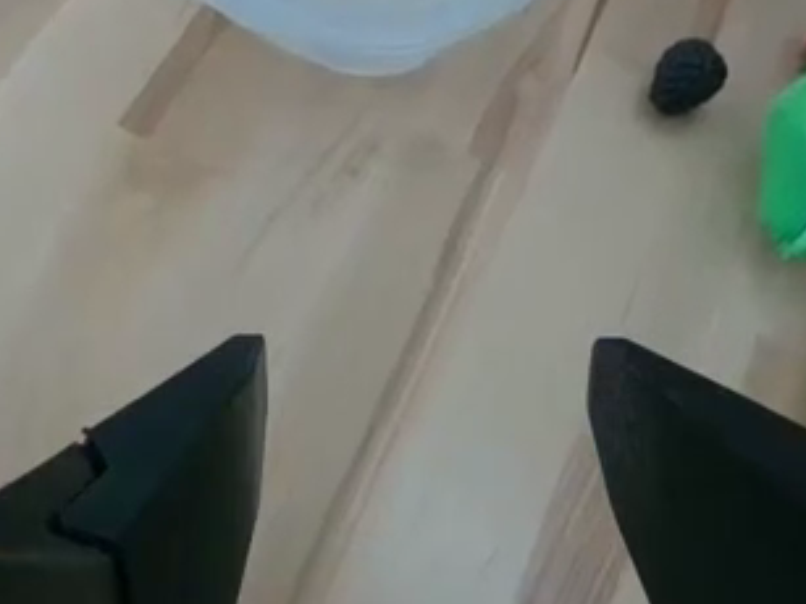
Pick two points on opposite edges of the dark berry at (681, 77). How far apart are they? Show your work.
True span ≈ 2.6 cm
Endpoints: (652, 98), (717, 54)
Span in pixels = √((717 − 652)² + (98 − 54)²) = 78 px
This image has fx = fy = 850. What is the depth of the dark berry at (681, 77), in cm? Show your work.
Depth = focal length × true span ÷ span in pixels = 850 × 2.6 ÷ 78 = 28.3 cm
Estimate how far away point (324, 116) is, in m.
0.290
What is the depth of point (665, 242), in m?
0.280
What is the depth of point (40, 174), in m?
0.273
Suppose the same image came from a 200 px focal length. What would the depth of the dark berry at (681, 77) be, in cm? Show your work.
Depth = focal length × true span ÷ span in pixels = 200 × 2.6 ÷ 78 = 6.7 cm
